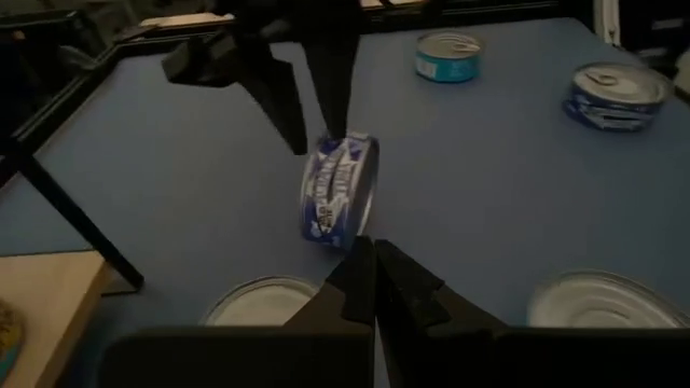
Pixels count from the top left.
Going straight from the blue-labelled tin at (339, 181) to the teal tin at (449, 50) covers 29.4 centimeters.
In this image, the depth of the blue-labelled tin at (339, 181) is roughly 23.2 centimeters.
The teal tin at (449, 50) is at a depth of 43.1 centimeters.
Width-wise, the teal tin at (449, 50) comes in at 7.6 centimeters.
